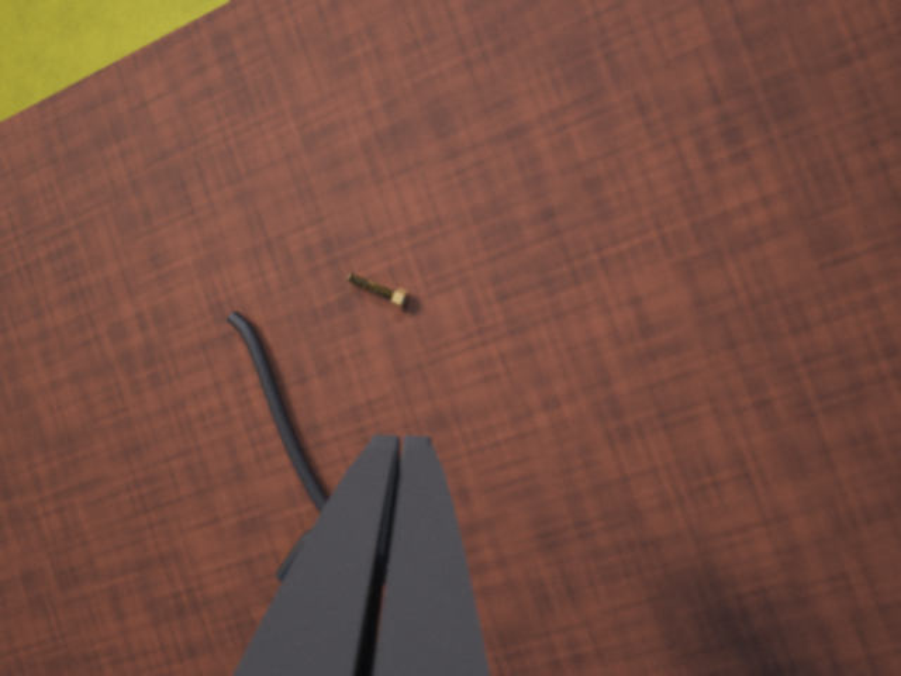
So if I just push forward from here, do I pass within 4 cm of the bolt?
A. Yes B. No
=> A
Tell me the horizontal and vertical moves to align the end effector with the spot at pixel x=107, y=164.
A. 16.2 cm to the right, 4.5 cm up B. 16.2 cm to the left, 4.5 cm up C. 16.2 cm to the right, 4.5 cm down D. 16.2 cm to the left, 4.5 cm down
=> B
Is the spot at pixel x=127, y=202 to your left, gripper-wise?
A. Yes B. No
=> A
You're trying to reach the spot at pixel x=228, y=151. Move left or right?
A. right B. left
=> B
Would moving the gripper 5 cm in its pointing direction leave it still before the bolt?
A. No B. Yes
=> B
